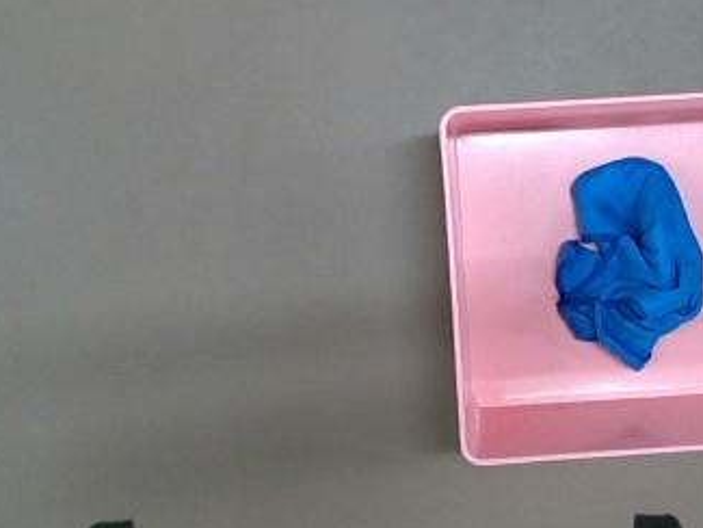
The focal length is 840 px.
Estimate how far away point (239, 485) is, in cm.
66.9
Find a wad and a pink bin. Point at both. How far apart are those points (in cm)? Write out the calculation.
Wad: at (628, 265), depth ~ 61.4 cm
Pink bin: at (678, 442), depth ~ 57.6 cm
Gap across the image ~ 12.4 cm
Depth gap = 61.4 - 57.6 = 3.8 cm
Distance = sqrt(gap across the image**2 + depth gap**2) = sqrt(12.4**2 + 3.8**2) = 13.0 cm
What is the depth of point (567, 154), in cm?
64.5
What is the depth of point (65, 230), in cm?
65.7
